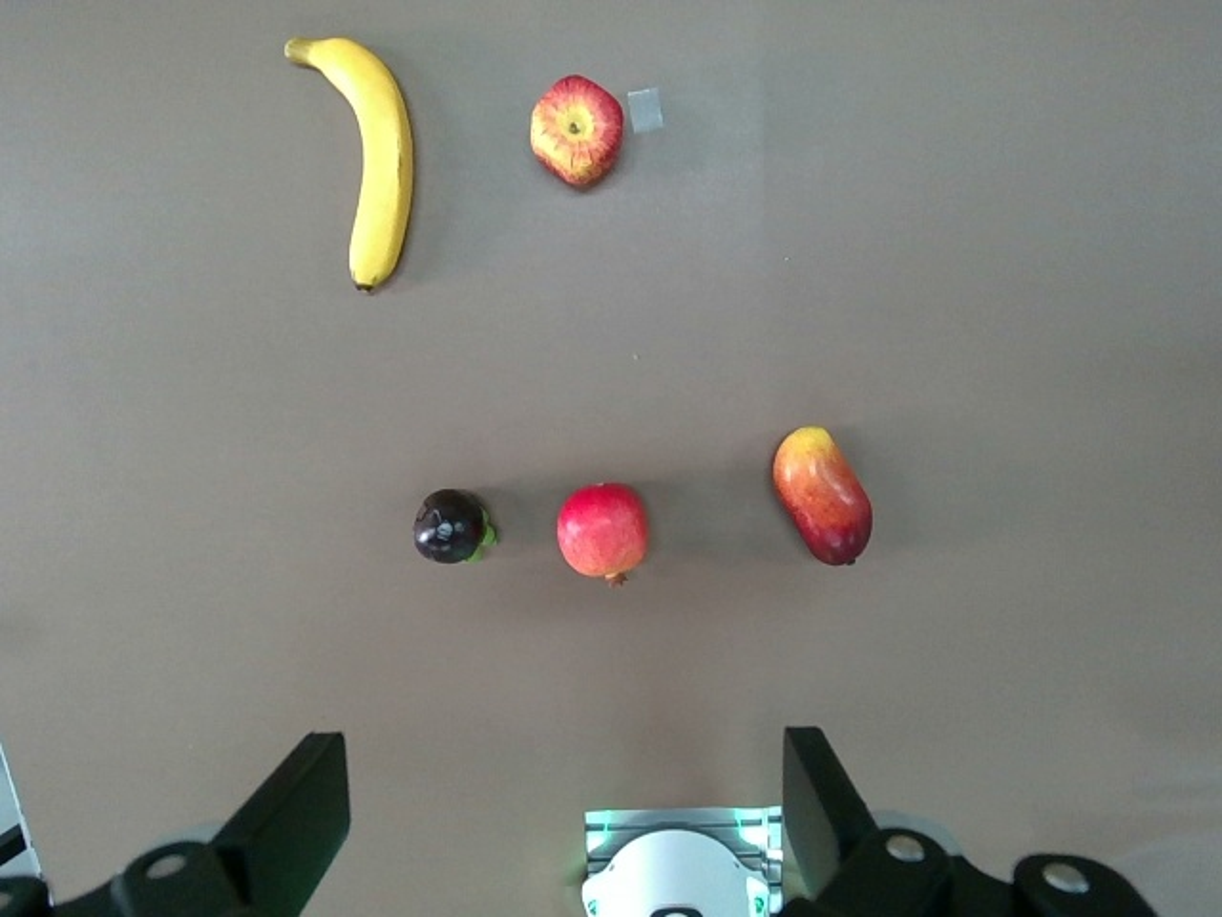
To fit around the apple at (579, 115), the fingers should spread seven centimetres.
